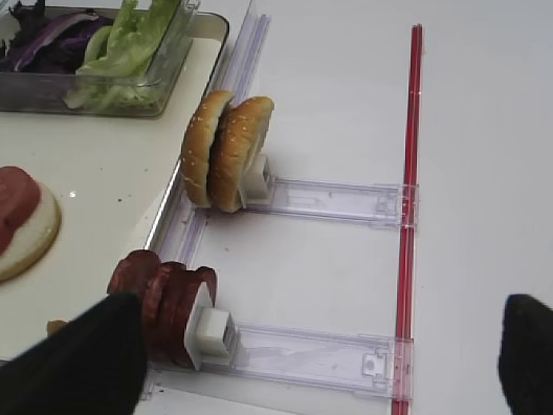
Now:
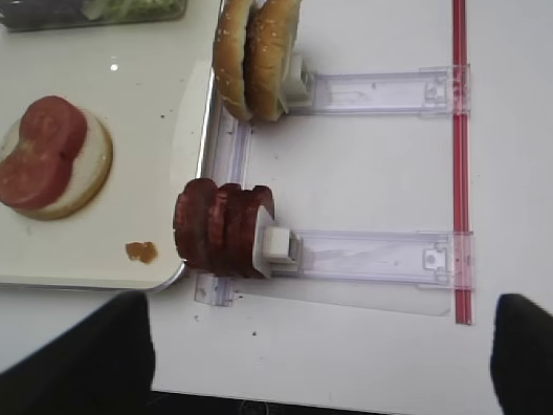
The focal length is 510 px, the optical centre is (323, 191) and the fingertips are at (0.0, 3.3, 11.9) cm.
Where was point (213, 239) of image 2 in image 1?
[146, 312]
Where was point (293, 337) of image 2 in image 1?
out of view
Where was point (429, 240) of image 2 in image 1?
[370, 344]
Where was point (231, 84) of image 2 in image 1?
[196, 165]
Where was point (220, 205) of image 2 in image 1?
[161, 279]
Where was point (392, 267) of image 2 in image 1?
[329, 370]
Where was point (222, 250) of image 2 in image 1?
[154, 327]
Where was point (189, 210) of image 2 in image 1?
[128, 277]
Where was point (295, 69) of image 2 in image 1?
[259, 166]
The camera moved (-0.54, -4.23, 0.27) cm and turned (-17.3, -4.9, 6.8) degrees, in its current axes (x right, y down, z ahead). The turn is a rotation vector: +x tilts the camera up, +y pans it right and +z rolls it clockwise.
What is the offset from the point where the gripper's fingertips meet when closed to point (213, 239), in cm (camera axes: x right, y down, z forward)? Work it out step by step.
In image 1: (146, 312)
Lens distortion: small
Corrected for the turn = (146, 312) rotated by (17.3, 4.9, -6.8) degrees = (204, 171)
Disparity in y = 171 − 239 = -68 px
Pixels from centre = 171 − 191 = -20 px
Depth = (focal length × move down − pixels from centre × move ahead) ÷ disparity = (510 × (-4.23) − (-20) × 0.27) ÷ (-68) = (-2157.3 − (-5.4)) ÷ (-68) = -2151.9 ÷ (-68) = 31.6 cm
Right of the camera = (x − centre x) × depth ÷ focal length = (213 − 323) × 31.6 ÷ 510 = -6.8 cm
Down from the camera = (y − centre y) × depth ÷ focal length = (239 − 191) × 31.6 ÷ 510 = 3.0 cm
Offset = (right, down, depth) − fingertips = (-6.8, 3.0, 31.6) − (0.0, 3.3, 11.9) = (-6.8, -0.3, 19.7) cm
Is that point where the fingertips would close? no
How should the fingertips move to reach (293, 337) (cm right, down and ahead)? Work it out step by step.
In image 1: out of view, so can't triangulate
Depth ≈ 34.4 cm
Right of the camera = (x − centre x) × depth ÷ focal length = (293 − 323) × 34.4 ÷ 510 = -2.0 cm
Down from the camera = (y − centre y) × depth ÷ focal length = (337 − 191) × 34.4 ÷ 510 = 9.8 cm
Offset = (right, down, depth) − fingertips = (-2.0, 9.8, 34.4) − (0.0, 3.3, 11.9) = (-2.0, 6.5, 22.5) cm
Is that point where the fingertips would close? no
